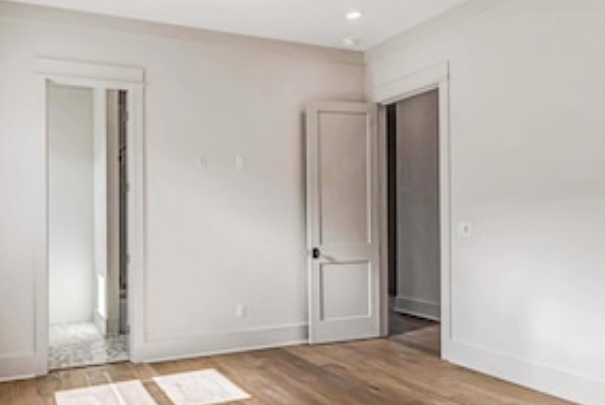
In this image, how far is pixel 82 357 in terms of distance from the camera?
13.4 feet

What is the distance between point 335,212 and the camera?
502 cm

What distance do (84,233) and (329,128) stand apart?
300 cm

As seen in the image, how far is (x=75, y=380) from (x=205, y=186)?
191 cm

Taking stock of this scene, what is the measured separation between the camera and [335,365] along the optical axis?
4.19 meters

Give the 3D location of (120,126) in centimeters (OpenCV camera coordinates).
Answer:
(-202, -82, 520)

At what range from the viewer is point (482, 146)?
4243 mm

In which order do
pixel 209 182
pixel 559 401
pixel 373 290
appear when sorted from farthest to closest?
pixel 373 290 → pixel 209 182 → pixel 559 401

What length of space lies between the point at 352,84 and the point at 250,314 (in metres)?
2.53

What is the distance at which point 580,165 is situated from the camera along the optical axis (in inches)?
143

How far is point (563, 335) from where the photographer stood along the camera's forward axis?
12.1 ft

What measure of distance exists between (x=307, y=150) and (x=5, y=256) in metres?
2.81

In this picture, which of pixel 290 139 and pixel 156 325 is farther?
pixel 290 139

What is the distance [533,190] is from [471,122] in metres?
0.75

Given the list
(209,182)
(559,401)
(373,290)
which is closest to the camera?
(559,401)

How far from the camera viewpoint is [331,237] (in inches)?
196

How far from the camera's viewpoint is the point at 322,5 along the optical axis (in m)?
4.09

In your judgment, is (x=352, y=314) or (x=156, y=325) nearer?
(x=156, y=325)

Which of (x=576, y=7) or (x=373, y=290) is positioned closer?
(x=576, y=7)

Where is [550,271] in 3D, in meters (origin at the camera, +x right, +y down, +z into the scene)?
(1.60, 0.48, 3.78)

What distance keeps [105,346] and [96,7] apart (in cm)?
299

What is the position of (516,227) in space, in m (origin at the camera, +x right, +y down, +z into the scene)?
(1.47, 0.19, 4.01)

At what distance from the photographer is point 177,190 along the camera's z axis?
13.9 ft
